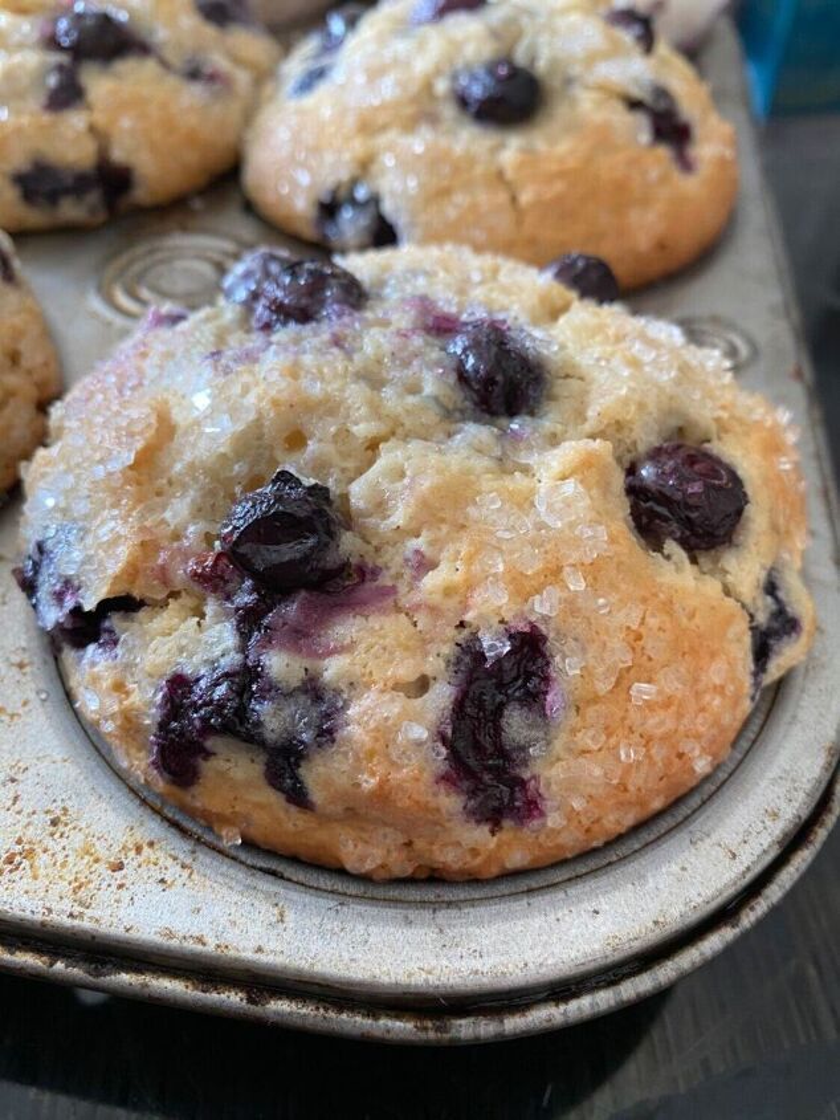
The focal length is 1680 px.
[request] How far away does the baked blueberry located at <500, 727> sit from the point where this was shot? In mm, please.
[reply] Approximately 170 mm.
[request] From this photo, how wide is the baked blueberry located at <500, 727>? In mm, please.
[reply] I'd estimate 10 mm.
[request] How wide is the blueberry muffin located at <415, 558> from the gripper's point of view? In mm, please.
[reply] Something like 83 mm.
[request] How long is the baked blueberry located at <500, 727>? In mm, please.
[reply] About 20 mm.
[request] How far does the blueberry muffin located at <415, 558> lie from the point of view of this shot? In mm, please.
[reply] Maybe 175 mm.
